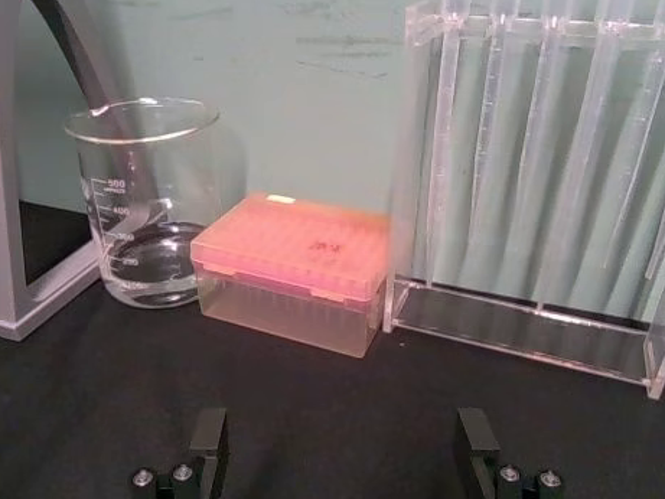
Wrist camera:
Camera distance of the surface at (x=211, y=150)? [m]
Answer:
0.35
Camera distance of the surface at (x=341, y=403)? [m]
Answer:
0.30
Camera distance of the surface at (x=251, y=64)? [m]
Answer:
0.38
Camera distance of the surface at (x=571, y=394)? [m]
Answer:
0.31
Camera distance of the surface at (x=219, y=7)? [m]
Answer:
0.37
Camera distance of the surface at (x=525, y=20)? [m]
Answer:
0.27
